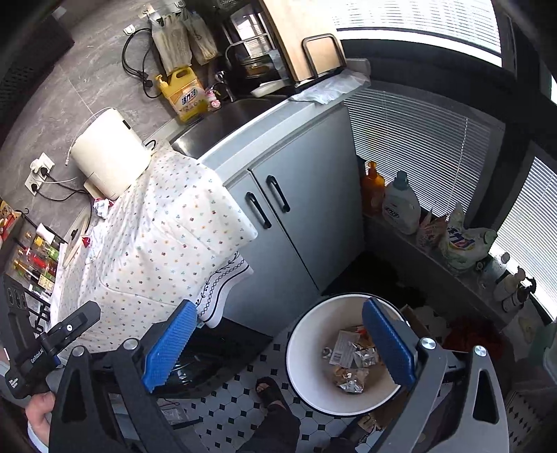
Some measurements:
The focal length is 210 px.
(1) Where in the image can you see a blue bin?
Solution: I can't find the blue bin in this picture.
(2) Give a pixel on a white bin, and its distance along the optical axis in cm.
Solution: column 348, row 355, 50 cm
